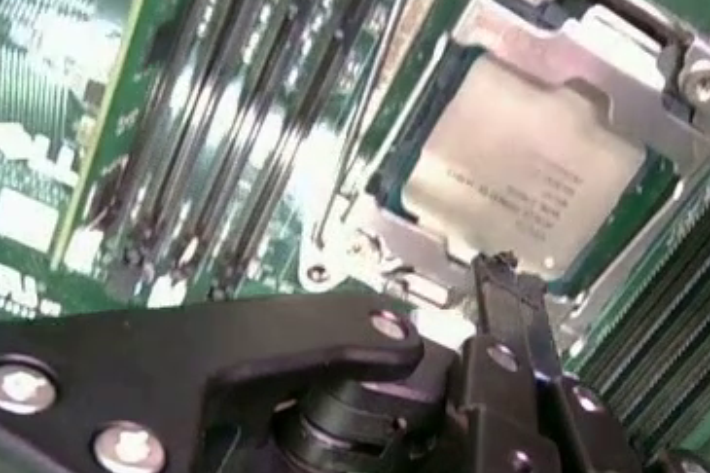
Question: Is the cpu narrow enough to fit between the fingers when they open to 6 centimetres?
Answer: Yep.

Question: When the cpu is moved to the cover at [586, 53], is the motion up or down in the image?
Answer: Up.

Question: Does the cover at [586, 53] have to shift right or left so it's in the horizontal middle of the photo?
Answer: Left.

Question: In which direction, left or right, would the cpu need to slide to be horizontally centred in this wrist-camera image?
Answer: Left.

